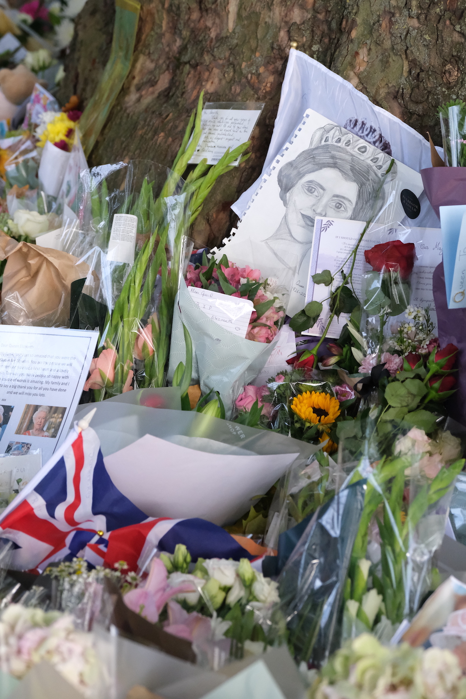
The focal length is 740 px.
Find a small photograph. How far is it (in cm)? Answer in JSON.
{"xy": [40, 421], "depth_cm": 120.2}
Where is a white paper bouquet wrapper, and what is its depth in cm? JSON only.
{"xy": [215, 352], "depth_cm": 121.9}
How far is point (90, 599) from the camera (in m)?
0.84
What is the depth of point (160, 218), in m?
1.33
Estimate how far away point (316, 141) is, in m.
1.54
